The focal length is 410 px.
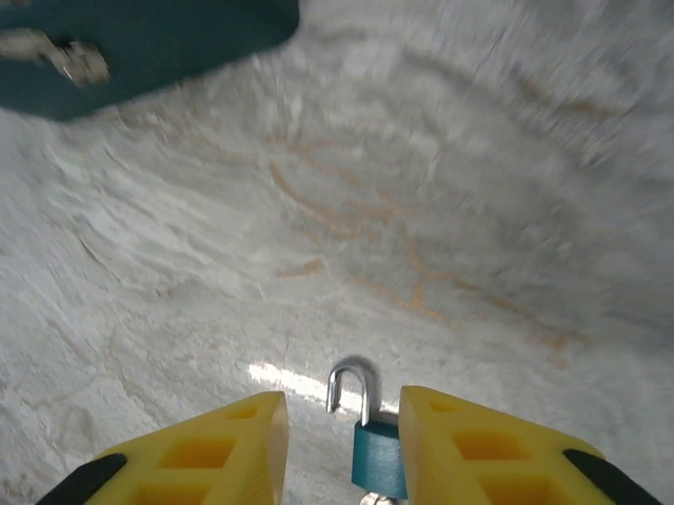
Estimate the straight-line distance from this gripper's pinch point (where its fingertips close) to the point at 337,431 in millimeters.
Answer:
91

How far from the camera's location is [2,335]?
271 mm

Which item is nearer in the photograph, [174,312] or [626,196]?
[626,196]

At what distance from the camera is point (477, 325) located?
15.1 cm

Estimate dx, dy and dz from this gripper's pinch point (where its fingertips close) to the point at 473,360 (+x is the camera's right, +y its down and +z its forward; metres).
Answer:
(0.049, 0.005, 0.059)

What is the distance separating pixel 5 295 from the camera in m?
0.268

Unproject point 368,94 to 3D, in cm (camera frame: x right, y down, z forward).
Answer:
(1.2, -6.3, 16.5)

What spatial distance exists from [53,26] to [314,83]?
3.79 inches

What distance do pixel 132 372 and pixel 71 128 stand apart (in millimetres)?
146

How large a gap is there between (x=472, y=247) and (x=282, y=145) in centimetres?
9.2

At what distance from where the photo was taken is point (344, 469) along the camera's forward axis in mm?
174

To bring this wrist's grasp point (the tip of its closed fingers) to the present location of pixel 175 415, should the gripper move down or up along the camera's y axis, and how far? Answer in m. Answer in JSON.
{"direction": "down", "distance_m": 0.049}

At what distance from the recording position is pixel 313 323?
7.04 inches

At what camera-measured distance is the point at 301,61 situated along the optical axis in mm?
176

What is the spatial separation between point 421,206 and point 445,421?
0.321 ft

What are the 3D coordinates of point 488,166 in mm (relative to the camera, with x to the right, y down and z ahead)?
(54, -31, 148)

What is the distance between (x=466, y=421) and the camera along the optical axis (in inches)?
2.89

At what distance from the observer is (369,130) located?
0.165m

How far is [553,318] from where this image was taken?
0.462ft

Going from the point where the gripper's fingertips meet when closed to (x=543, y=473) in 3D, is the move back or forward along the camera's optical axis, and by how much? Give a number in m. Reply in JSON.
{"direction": "back", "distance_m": 0.035}

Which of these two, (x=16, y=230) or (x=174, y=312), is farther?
(x=16, y=230)

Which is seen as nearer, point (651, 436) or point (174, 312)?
point (651, 436)

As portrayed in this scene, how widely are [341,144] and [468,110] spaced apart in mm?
51

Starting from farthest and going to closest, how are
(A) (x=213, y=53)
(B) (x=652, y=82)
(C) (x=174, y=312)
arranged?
1. (C) (x=174, y=312)
2. (A) (x=213, y=53)
3. (B) (x=652, y=82)

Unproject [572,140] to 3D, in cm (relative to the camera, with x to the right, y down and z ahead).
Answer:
(7.8, -3.7, 13.6)

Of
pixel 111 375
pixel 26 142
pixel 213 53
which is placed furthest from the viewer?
pixel 26 142

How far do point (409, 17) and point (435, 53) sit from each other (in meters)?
0.018
